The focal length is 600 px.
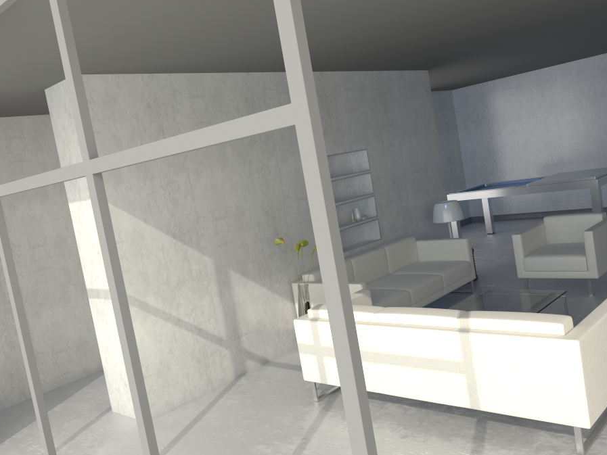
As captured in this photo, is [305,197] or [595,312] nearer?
[595,312]

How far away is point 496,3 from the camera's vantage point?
13.9 ft

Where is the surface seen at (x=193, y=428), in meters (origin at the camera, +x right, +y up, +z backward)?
(-0.74, -1.36, -4.05)

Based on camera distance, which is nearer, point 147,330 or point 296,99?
point 296,99

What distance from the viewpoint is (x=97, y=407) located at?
4.79 meters

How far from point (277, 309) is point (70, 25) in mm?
3637

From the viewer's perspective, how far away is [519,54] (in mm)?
7441

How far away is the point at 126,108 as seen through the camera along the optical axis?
434 cm

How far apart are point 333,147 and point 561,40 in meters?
3.03

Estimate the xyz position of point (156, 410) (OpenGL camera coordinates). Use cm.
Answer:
(-108, -134, -439)

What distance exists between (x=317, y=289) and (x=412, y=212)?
7.25 feet

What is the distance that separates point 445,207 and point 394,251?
94cm

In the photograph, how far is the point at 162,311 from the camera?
4472mm

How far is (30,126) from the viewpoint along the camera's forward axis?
17.9 feet

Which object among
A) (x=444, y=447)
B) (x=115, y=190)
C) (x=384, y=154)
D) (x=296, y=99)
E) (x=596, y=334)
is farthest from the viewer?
(x=384, y=154)

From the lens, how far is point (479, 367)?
127 inches

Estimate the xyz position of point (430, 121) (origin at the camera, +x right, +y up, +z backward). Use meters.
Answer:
(1.55, 1.30, -7.37)

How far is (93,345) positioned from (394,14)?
4085mm

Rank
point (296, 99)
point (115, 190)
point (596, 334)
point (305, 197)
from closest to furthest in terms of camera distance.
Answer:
point (296, 99) → point (596, 334) → point (115, 190) → point (305, 197)

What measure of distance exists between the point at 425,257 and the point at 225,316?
2587mm

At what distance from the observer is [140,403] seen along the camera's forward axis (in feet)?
7.03

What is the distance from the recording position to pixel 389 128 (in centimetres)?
673

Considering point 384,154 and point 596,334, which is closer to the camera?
point 596,334
